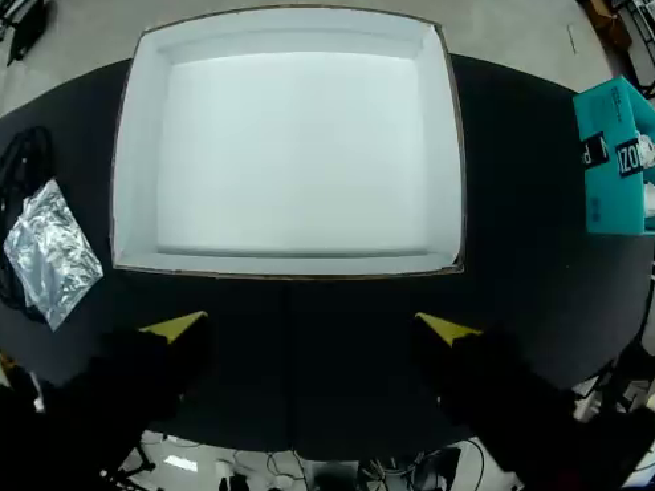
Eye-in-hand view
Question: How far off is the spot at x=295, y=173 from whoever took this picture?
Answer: 34.0 centimetres from the camera.

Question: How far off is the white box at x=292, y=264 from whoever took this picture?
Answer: 27.6 centimetres from the camera.

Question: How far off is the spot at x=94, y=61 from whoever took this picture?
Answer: 44.7 centimetres from the camera.

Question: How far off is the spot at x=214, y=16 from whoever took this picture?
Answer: 21.5 centimetres from the camera.

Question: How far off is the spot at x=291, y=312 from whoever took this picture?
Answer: 36.2 centimetres from the camera.

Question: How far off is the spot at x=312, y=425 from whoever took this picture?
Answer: 38.7 centimetres from the camera.

